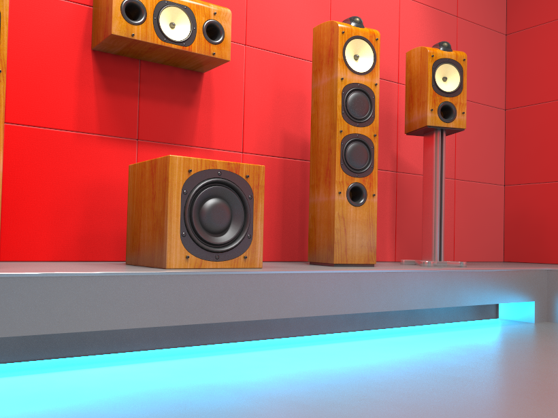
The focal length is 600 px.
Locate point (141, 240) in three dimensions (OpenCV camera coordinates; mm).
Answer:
(-464, 107, 2061)

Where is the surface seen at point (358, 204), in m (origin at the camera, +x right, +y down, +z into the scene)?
(0.33, -0.02, 2.47)

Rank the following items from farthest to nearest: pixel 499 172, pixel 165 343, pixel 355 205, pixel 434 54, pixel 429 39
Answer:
pixel 499 172 → pixel 429 39 → pixel 434 54 → pixel 355 205 → pixel 165 343

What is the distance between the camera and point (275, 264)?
2.59 m

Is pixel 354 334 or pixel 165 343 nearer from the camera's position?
pixel 165 343

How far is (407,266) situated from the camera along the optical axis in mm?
2601

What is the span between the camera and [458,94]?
279cm

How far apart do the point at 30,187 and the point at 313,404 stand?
148 centimetres

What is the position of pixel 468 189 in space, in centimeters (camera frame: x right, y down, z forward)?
(117, -12, 370)

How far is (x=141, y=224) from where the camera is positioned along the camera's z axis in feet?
6.79

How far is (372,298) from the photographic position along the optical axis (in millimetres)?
2143

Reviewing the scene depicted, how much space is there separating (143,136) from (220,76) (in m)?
0.47

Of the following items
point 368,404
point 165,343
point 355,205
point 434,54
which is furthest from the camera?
point 434,54

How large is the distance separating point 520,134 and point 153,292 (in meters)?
2.96

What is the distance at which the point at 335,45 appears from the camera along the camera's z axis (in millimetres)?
2485

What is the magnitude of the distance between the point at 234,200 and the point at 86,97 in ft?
2.63

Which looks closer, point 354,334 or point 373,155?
point 354,334

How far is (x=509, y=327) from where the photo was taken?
2.53m

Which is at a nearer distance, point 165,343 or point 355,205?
point 165,343

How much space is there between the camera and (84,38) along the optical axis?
94.1 inches

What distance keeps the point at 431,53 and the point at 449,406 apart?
1917 millimetres

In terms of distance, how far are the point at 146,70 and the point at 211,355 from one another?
1.30 meters

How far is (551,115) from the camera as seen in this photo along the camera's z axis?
12.0ft
